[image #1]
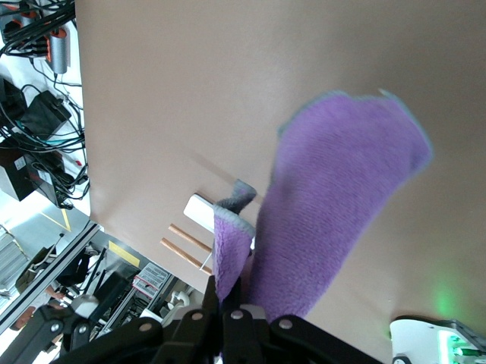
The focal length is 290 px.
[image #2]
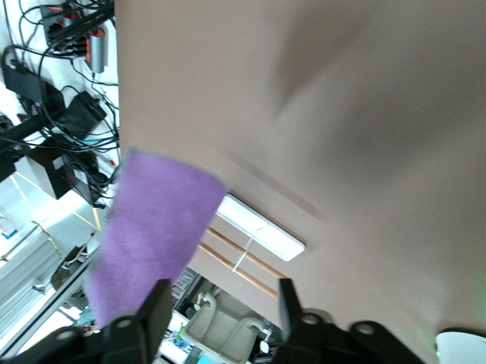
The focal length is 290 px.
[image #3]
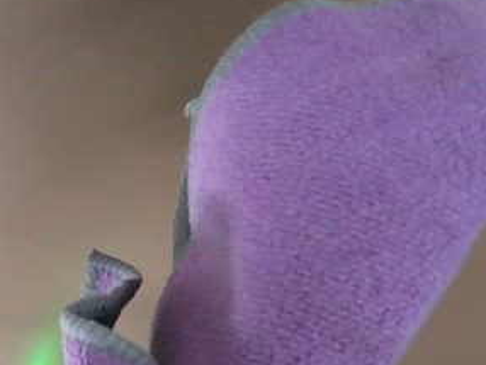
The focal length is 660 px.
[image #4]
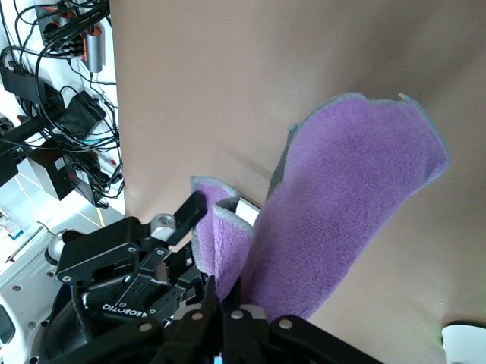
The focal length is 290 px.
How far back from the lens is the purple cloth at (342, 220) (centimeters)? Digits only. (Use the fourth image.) 17.1
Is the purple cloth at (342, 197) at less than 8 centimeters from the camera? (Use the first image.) No.
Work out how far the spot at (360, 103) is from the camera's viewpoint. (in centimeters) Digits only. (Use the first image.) 19.2
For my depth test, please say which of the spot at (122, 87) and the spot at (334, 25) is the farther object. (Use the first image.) spot at (122, 87)
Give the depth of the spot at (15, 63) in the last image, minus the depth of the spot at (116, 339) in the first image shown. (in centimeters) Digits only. 67.2
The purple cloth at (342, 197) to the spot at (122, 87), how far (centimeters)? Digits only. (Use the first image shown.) 56.6
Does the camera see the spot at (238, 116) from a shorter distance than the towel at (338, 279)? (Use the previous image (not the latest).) No.
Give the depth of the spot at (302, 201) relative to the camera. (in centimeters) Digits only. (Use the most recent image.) 17.6
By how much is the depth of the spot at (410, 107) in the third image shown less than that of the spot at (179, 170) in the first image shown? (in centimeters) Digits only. 52.4
